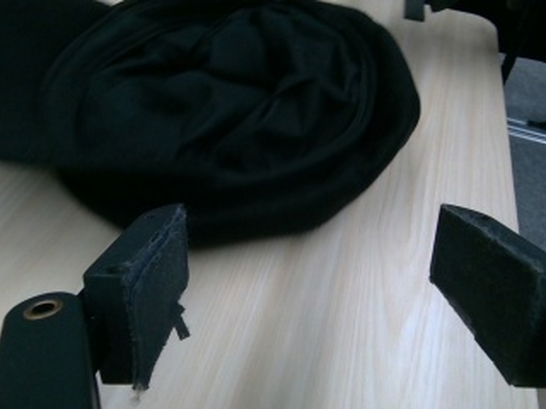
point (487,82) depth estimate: 0.313 meters
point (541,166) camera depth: 1.190 meters
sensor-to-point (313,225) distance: 0.218 meters
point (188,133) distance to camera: 0.222 meters
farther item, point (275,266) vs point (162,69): Point (162,69)
